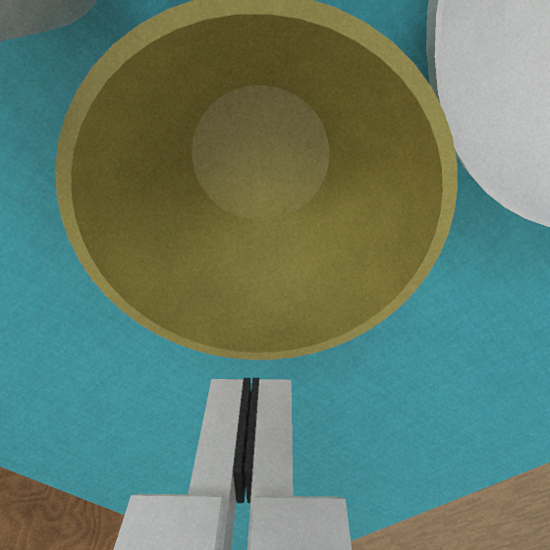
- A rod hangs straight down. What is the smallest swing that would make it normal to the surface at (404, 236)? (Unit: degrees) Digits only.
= 73
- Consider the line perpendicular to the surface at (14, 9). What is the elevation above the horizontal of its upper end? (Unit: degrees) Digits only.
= 0
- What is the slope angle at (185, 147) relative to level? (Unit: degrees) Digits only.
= 56
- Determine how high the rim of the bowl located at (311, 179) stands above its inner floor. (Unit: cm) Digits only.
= 6.0
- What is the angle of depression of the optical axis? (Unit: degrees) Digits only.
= 54
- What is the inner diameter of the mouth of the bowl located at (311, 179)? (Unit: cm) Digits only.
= 11.5
